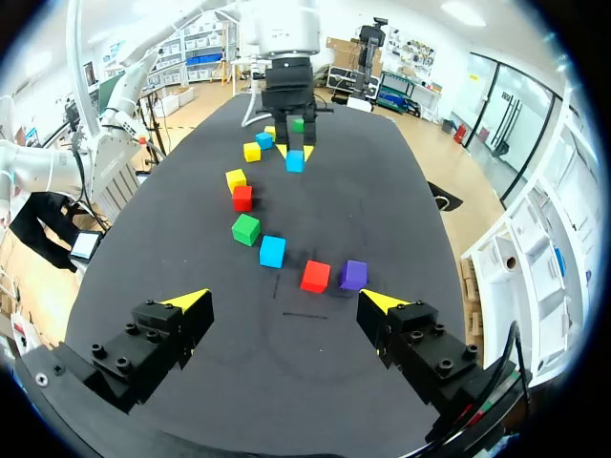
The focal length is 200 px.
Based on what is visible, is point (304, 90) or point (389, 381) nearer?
point (389, 381)

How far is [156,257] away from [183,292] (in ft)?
0.269

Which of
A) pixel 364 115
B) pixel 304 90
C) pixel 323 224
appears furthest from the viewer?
pixel 364 115

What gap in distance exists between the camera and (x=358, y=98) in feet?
6.477

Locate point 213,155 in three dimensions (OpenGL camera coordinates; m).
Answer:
(-0.186, 0.158, -0.426)

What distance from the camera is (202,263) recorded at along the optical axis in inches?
10.40

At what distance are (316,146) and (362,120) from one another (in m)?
0.290

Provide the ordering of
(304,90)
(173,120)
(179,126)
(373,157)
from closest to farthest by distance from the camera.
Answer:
(304,90) → (373,157) → (179,126) → (173,120)

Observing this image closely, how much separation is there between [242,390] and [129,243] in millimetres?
294

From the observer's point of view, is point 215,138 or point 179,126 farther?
point 179,126

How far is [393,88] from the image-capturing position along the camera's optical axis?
2878 millimetres

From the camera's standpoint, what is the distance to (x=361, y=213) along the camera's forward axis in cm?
34.6

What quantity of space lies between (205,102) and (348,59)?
2302mm

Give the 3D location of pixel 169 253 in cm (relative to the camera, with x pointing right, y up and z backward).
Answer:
(-19.1, -4.7, -26.7)

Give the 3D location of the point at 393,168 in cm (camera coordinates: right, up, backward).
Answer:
(25.2, 13.7, -45.1)

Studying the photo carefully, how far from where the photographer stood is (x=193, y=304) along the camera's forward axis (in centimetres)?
8.3

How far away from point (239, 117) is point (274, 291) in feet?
1.769

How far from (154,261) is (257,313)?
0.589 ft

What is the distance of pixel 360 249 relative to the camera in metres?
0.300

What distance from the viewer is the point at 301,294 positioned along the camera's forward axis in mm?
250

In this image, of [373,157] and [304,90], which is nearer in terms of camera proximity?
[304,90]

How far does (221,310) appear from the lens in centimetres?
22.7

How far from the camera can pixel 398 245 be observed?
12.13 inches
